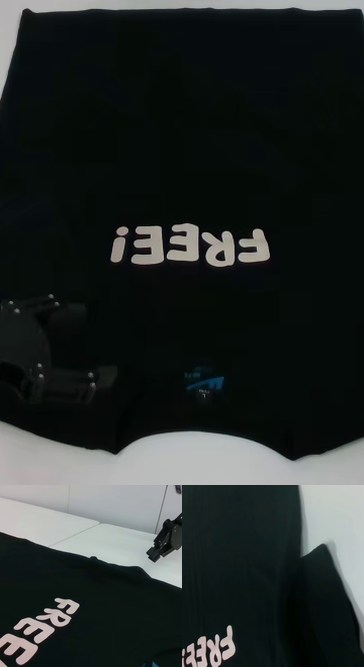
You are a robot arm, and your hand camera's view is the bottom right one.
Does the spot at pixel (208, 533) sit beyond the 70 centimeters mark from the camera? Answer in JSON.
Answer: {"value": false}
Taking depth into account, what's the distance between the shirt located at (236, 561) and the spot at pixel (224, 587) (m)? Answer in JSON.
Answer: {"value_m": 0.050}
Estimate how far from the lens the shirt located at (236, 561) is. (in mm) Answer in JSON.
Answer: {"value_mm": 380}
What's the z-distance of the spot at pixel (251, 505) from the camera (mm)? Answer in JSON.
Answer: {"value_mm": 375}
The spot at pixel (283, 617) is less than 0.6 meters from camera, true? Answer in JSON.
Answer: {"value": true}
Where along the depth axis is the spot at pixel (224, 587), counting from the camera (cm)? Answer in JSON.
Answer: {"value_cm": 39.3}
